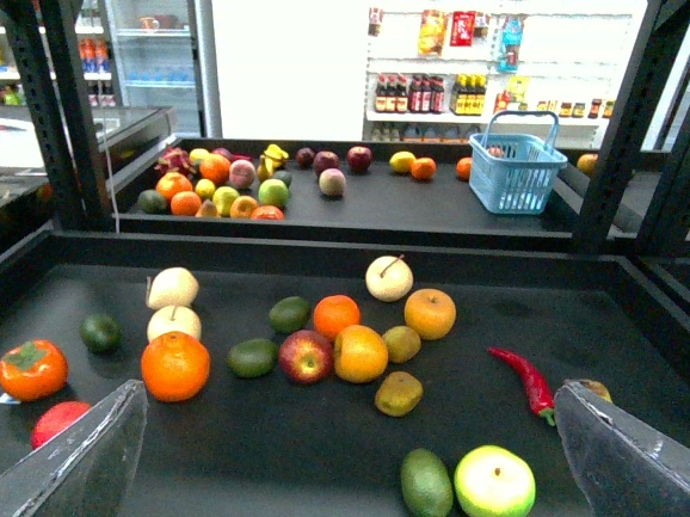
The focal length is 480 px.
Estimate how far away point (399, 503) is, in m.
0.55
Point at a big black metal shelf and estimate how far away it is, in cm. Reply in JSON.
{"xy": [595, 311], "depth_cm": 89.1}
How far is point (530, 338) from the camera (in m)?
0.82
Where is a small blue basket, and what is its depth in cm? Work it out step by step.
Location: (510, 173)
Endpoints: (473, 162), (566, 162)
Size in the image = 566 - 473 = 93 px
True size ≈ 26.4 cm
Depth = focal length · true size / size in the image = 480 · 26.4 / 93 = 136.3 cm
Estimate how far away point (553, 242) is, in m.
1.04
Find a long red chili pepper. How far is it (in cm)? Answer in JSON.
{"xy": [525, 380], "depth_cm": 70.3}
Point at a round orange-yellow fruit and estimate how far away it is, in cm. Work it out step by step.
Location: (358, 354)
Endpoints: (361, 325), (361, 382)
Size in the image = 382 - 325 = 57 px
True size ≈ 8.5 cm
Depth = focal length · true size / size in the image = 480 · 8.5 / 57 = 71.6 cm
